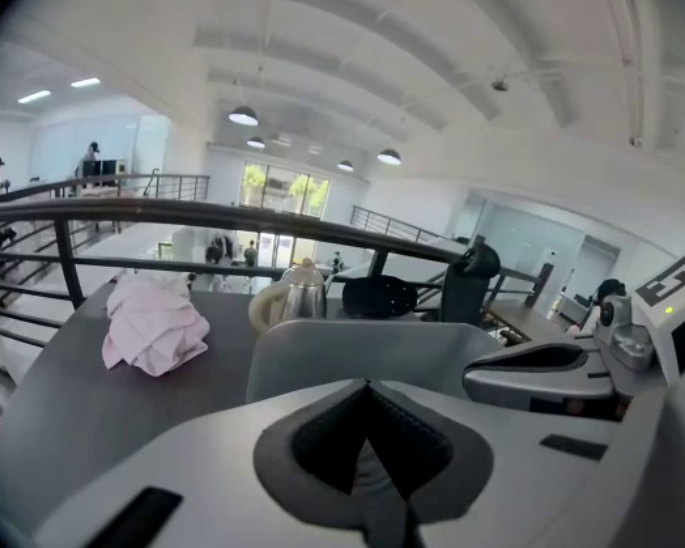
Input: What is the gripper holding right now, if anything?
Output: Nothing
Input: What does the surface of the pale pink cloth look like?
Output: Crumpled and wrinkled
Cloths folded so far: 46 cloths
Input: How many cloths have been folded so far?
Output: So far, 46 cloths have been folded.
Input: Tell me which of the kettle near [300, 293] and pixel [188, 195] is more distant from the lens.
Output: Pixel [188, 195].
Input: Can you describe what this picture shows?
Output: A wide-angle view from a robot or gripper shows a dark table with a crumpled pink cloth and a metal kettle beside a black railing, overlooking a bright white indoor space with hanging lamps.
